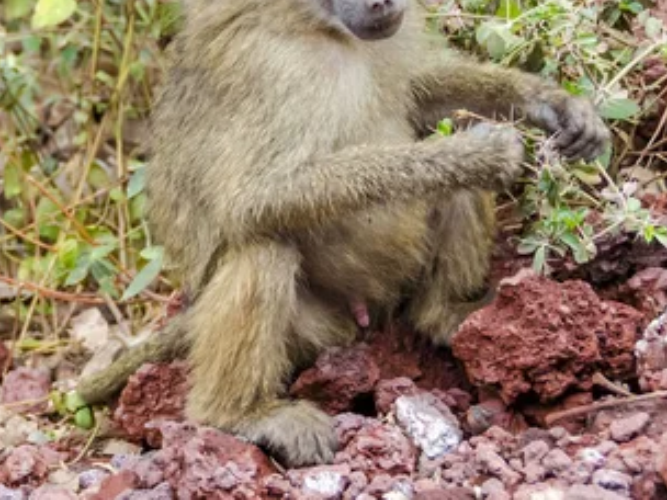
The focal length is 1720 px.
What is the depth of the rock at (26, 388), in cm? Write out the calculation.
Edges: (1, 387), (51, 387)
Real size ≈ 12.3 cm
Apparent size = 51 - 1 = 50 px
Distance = focal length * real size / apparent size = 1720 * 12.3 / 50 = 423.1 cm
